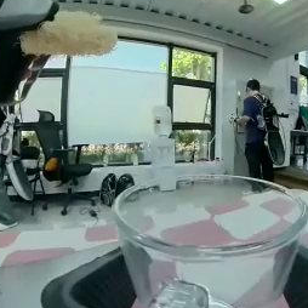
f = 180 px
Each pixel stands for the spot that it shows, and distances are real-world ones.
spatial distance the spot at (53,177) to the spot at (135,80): 1.99 m
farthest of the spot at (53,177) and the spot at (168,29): The spot at (168,29)
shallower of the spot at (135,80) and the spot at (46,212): The spot at (46,212)
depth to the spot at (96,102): 3.09 m
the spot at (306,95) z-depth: 3.64 m
